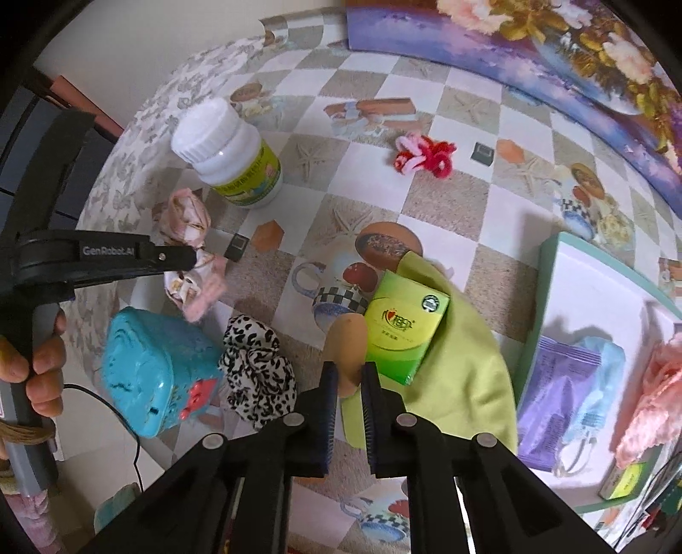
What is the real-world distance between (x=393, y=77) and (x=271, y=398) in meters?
0.35

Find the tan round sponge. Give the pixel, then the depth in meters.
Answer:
(348, 341), 0.143 meters

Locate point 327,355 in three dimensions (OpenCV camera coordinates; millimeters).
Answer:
(-11, 32, 150)

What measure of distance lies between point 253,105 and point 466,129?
25.3 cm

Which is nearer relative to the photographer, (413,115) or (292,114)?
(413,115)

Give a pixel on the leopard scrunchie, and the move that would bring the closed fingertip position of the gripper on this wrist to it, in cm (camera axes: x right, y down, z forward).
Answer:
[258, 370], offset (-6.4, 1.4, 4.6)

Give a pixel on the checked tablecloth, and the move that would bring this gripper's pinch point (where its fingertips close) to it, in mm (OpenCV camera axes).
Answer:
(443, 204), offset (79, -114, 65)

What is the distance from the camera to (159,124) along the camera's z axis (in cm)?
29.1

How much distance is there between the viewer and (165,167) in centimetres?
26.4

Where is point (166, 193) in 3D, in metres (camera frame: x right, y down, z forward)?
(-0.227, -0.135, 0.255)

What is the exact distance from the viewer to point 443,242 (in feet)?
0.63

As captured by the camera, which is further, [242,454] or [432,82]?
[432,82]

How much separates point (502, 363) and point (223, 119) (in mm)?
240

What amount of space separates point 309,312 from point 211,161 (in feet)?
0.45

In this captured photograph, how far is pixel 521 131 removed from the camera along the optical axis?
185 mm

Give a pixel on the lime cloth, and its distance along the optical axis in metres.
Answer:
(464, 383), 0.153 metres

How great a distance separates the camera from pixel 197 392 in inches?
6.70

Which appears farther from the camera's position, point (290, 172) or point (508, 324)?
point (290, 172)

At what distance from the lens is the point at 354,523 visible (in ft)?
0.57

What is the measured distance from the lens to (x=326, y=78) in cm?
23.5

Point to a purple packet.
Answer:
[559, 383]

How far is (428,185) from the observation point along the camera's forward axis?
0.20 m
